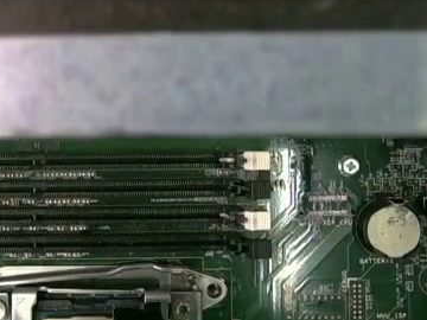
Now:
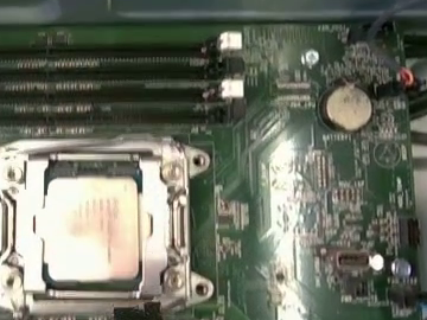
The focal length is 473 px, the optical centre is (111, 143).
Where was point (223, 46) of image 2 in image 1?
[247, 167]
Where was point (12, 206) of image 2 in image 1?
out of view
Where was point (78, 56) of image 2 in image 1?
[71, 165]
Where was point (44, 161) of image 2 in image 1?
[32, 294]
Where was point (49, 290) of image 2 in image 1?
out of view
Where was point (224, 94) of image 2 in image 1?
[247, 225]
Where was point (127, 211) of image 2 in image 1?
out of view
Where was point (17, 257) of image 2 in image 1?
out of view
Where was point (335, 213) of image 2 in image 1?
out of view
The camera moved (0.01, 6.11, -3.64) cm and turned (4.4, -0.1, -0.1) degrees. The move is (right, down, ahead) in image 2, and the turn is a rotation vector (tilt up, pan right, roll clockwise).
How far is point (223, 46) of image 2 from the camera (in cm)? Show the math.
Same point in image 1: (247, 167)
Lens distortion: small
With the camera's turn undone = (247, 167) rotated by (-4.4, 0.1, 0.1) degrees = (249, 204)
Disparity in y = 204 − 46 = 158 px
Pixels from centre = 204 − 143 = 61 px
Depth = (focal length × move down − pixels from centre × move ahead) / disparity = (473 × 6.11 − 61 × (-3.64)) / 158 = (2890.03 − (-222.04)) / 158 = 3112.07 / 158 = 19.7 cm
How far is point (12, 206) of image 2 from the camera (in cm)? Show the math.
Same point in image 1: out of view, so can't triangulate
Estimated depth ≈ 20.3 cm
